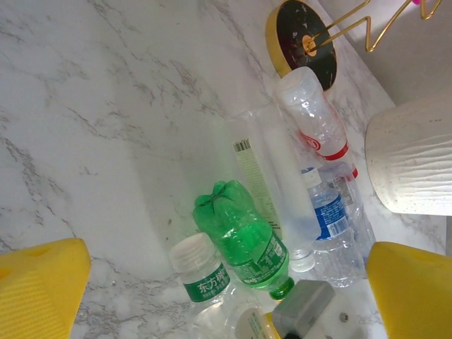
find the forward offset of the green bottle at (227, 215) from the fingertips along the approach axis
Report lengths in m. Number only.
0.139
Estimate how much forward motion is left before the fingertips draw level with the barcode label at (242, 145). Report lengths in m. Number only.
0.219
Give the horizontal offset in the image from the fingertips to the barcode label at (242, 145). Report lengths in m. Number only. Use signs: + is right.
0.015
